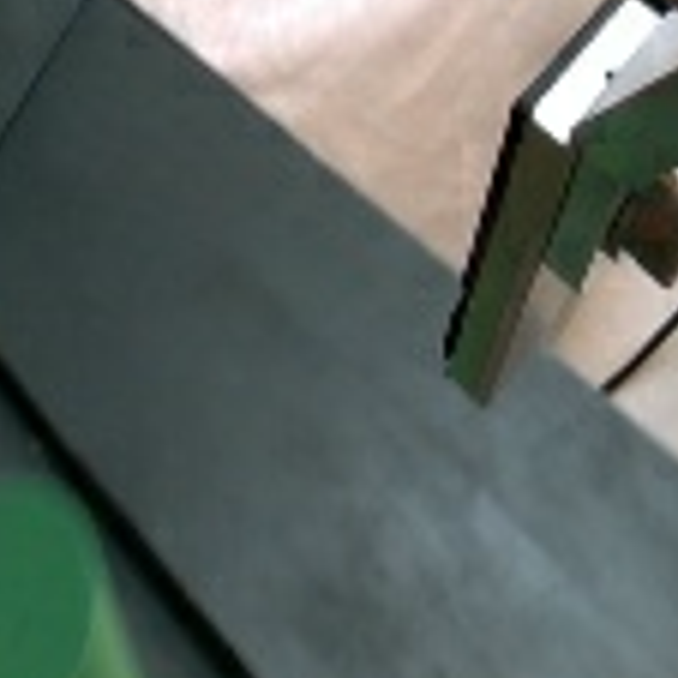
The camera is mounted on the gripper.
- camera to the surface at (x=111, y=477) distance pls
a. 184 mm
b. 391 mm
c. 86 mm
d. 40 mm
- b. 391 mm
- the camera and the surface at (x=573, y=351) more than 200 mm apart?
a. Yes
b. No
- a. Yes
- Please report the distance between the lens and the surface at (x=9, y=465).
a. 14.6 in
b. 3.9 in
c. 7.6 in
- a. 14.6 in
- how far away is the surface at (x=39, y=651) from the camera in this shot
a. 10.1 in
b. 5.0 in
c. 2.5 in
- b. 5.0 in
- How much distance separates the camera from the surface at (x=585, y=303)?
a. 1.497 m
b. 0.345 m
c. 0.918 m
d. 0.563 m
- d. 0.563 m
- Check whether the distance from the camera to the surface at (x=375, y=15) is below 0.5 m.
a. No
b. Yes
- a. No
